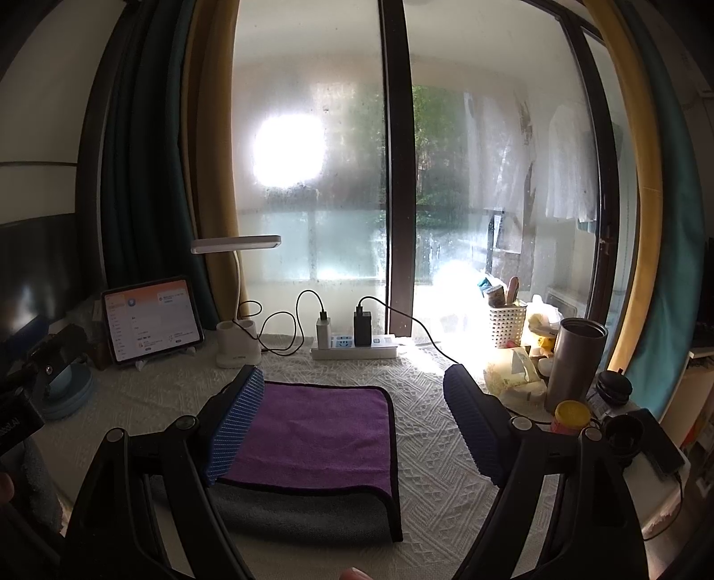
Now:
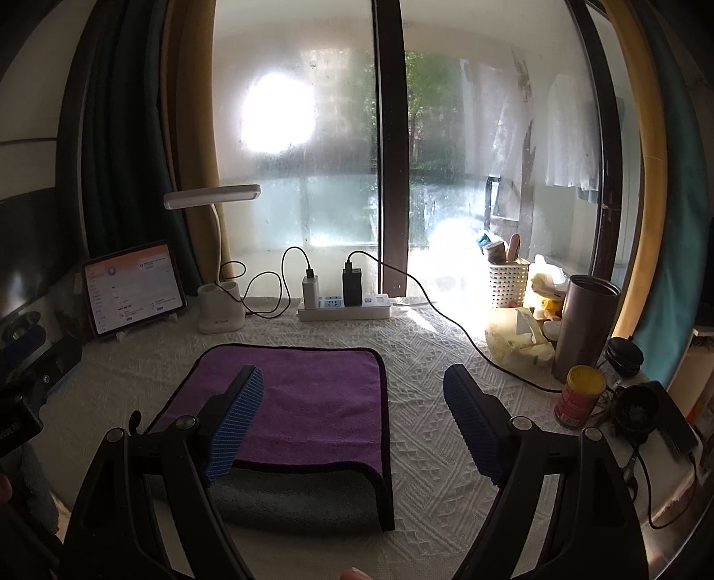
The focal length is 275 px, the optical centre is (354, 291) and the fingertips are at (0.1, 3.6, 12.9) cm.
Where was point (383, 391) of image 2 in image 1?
[391, 425]
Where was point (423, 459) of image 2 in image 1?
[426, 484]
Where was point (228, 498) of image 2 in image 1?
[258, 516]
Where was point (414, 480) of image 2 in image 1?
[418, 501]
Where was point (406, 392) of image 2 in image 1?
[412, 426]
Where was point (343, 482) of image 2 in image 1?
[358, 503]
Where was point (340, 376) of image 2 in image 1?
[352, 412]
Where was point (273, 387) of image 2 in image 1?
[292, 421]
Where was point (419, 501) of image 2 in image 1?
[423, 518]
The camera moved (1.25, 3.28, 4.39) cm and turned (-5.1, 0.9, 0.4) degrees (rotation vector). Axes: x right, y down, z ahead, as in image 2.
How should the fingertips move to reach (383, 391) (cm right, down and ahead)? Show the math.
In image 1: (391, 425)
Lens distortion: small
Without the rotation = (391, 425) rotated by (5.1, -0.9, -0.4) degrees = (386, 395)
Disparity in y = 395 - 391 = 4 px, too small to triangulate
Depth by eye ≈ 34.3 cm
Right of the camera ≈ 3.8 cm
Down from the camera ≈ 13.1 cm
From the fingertips = (right, down, depth) - fingertips = (3.8, 13.1, 34.3) - (0.1, 3.6, 12.9) = (3.7, 9.5, 21.4) cm
Would the fingertips close on that exact spot? no
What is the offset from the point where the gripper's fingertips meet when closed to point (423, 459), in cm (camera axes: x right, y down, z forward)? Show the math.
In image 1: (426, 484)
Lens distortion: too large to triangulate
Depth by eye ≈ 24.0 cm
Right of the camera ≈ 7.2 cm
Down from the camera ≈ 17.5 cm
From the fingertips = (right, down, depth) - fingertips = (7.2, 17.5, 24.0) - (0.1, 3.6, 12.9) = (7.1, 13.9, 11.1) cm
Would the fingertips close on that exact spot? no
